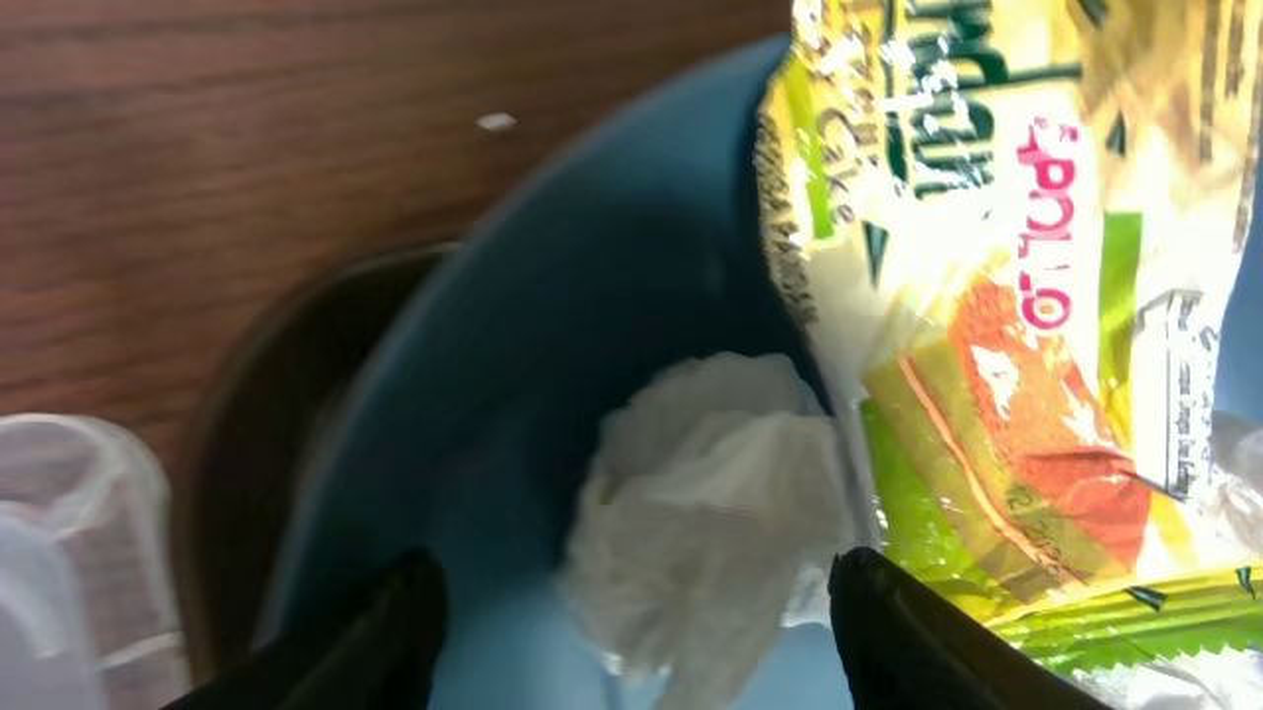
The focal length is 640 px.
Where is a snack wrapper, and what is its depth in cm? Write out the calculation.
Location: (1007, 144)
Opposite edges: (810, 335), (1218, 335)
Size in the image = 1218 - 810 = 408 px
Actual size ≈ 5.3 cm
Distance from the camera = focal length × actual size / size in the image = 640 × 5.3 / 408 = 8.3 cm
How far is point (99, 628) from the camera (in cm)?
11.8
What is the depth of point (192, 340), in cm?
12.7
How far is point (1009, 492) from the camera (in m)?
0.093
